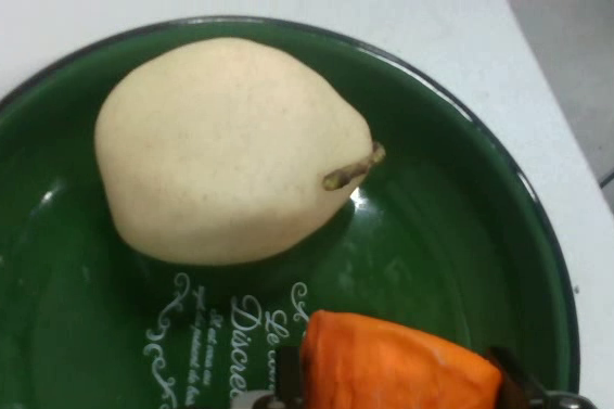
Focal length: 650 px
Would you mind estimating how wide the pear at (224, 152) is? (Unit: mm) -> 83 millimetres wide.
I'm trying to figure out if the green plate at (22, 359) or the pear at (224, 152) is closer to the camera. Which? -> Looks like the pear.
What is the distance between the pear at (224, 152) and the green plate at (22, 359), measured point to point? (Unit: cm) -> About 11.1 centimetres, straight-line.
